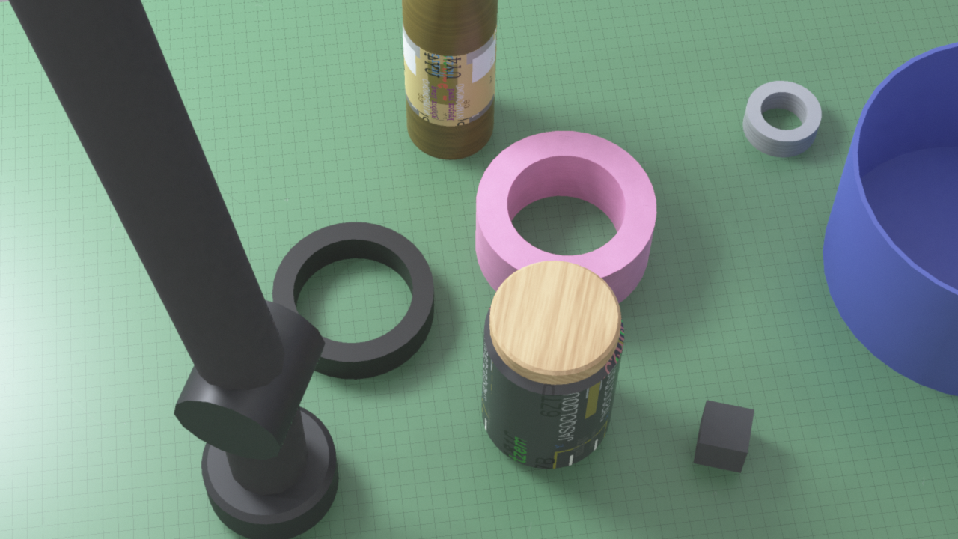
### Tell me if the cube @ (x=724, y=436) is wider than 20 mm. Answer yes or no.
yes

### What's the jar @ (x=551, y=364)'s width?
about 78 mm

### Quick check: width of the roll of tape @ (x=788, y=101)?
about 50 mm

